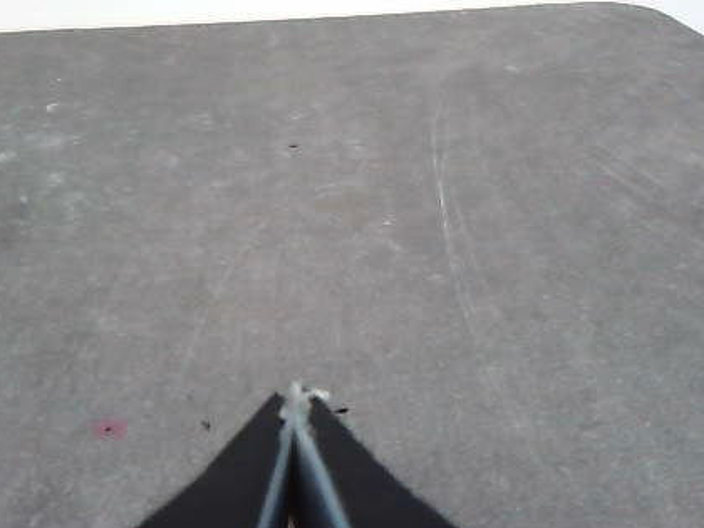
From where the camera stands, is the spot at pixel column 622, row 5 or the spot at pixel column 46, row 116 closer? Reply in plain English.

That would be the spot at pixel column 46, row 116.

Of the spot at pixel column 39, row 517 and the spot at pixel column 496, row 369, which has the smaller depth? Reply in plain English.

The spot at pixel column 39, row 517, it seems.

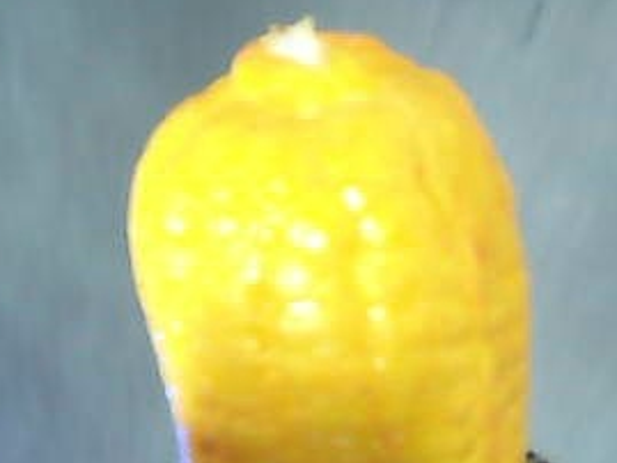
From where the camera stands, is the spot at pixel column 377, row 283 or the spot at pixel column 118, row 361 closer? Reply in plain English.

That would be the spot at pixel column 377, row 283.

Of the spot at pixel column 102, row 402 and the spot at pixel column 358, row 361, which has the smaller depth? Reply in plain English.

The spot at pixel column 358, row 361, it seems.

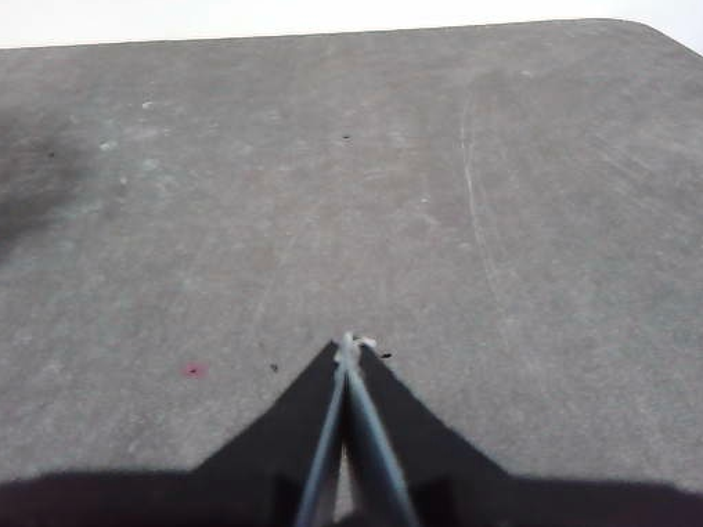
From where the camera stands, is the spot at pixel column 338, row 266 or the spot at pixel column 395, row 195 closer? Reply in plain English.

That would be the spot at pixel column 338, row 266.

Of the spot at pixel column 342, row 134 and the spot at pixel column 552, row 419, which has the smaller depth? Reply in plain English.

The spot at pixel column 552, row 419, it seems.

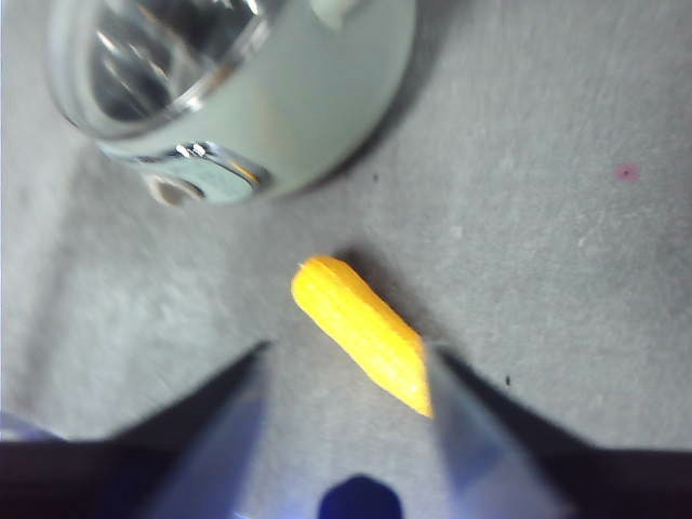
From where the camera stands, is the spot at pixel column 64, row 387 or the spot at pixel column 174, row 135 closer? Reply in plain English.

That would be the spot at pixel column 174, row 135.

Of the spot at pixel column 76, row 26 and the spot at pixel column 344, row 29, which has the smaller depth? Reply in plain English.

The spot at pixel column 344, row 29, it seems.

